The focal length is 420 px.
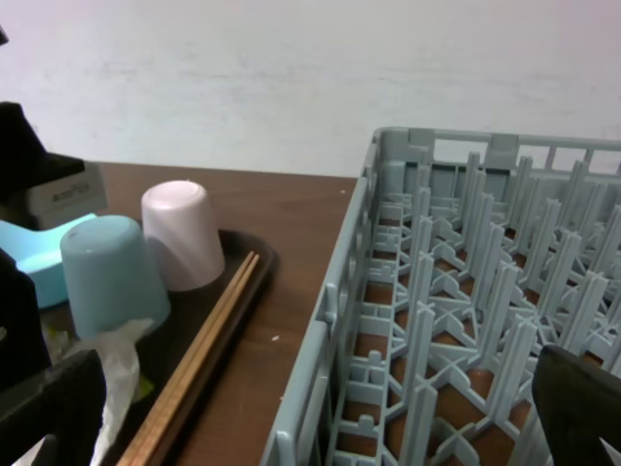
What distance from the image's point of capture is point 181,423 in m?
0.27

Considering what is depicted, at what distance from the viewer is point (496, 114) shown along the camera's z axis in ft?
1.76

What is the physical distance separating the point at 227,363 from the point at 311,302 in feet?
0.31

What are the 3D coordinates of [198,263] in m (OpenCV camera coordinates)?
(-0.101, 0.028, 0.383)

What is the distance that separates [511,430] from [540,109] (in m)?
0.43

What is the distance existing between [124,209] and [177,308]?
23.5 centimetres

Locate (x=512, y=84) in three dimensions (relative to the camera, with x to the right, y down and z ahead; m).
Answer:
(0.254, -0.186, 0.517)

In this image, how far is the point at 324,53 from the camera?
0.54 m

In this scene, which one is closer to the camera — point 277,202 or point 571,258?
point 571,258

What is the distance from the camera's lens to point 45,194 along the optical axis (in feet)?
0.65

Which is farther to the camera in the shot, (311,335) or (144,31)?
(144,31)

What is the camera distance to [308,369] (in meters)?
0.18

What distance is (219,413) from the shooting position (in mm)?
281

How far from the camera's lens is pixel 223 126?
2.042ft

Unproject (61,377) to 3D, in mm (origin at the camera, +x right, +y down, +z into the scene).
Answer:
(-47, 27, 80)

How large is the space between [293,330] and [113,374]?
0.14 m

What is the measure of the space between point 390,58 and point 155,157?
387 mm

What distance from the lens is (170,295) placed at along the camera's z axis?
38.1 cm

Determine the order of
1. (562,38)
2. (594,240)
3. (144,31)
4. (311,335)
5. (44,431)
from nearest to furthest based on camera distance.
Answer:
1. (44,431)
2. (311,335)
3. (594,240)
4. (562,38)
5. (144,31)

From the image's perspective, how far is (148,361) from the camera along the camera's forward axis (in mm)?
316

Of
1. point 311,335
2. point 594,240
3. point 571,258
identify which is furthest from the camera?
point 594,240

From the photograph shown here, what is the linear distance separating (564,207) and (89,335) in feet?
1.62
